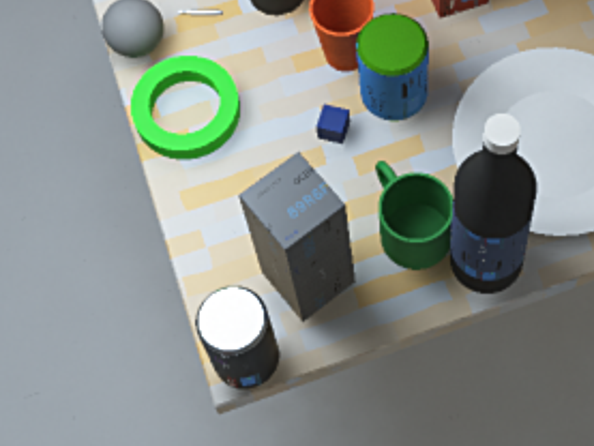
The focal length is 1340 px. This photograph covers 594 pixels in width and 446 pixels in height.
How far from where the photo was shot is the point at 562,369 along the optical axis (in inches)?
77.58

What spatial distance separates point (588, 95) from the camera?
1434 millimetres

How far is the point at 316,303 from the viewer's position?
1352 millimetres

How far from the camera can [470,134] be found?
4.661ft

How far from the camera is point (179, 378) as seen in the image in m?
2.018

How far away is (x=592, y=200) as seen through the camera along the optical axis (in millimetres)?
1384

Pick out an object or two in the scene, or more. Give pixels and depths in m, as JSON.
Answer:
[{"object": "bottle", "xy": [492, 211], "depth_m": 1.183}]
